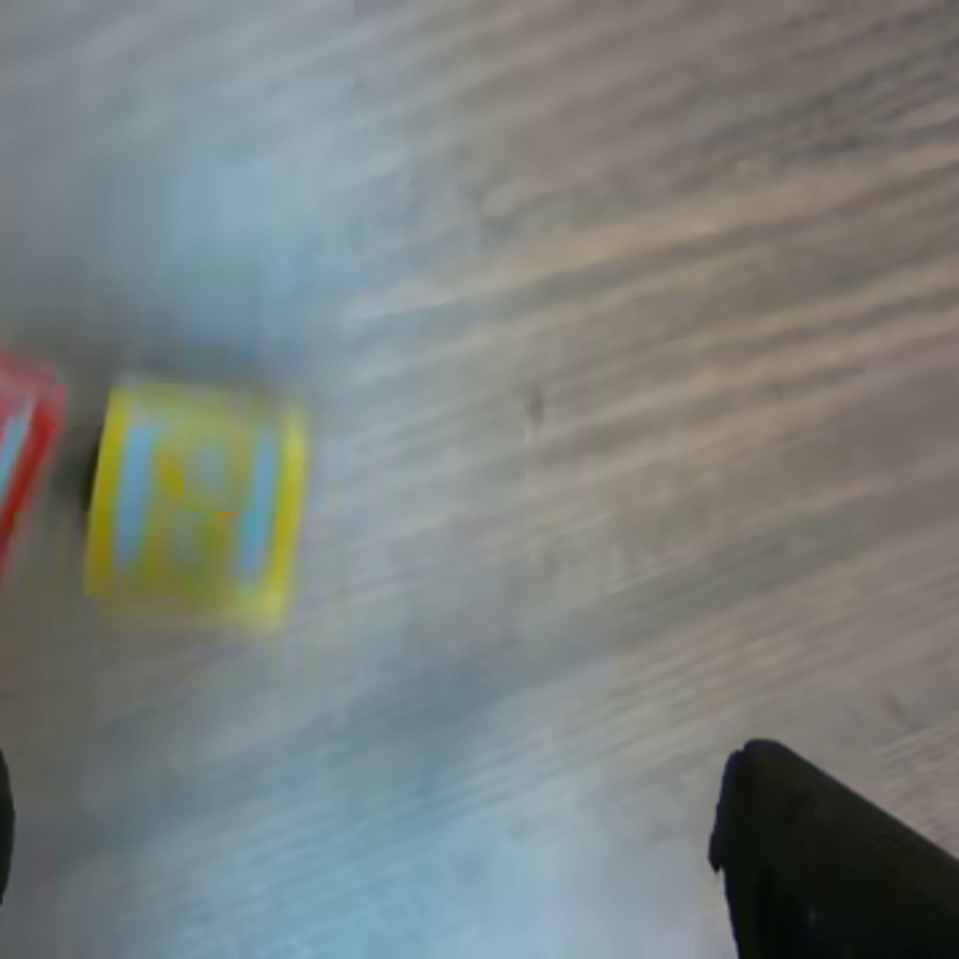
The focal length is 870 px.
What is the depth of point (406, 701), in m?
0.17
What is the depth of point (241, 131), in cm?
15.4
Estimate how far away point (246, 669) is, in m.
0.16
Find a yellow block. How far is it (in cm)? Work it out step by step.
Location: (198, 499)
Edge pixels: (93, 486), (299, 518)
Size in the image = sqrt((299 - 93)**2 + (518 - 486)**2) = 208 px
True size ~ 3.0 cm
Depth = focal length * true size / size in the image = 870 * 3.0 / 208 = 12.5 cm
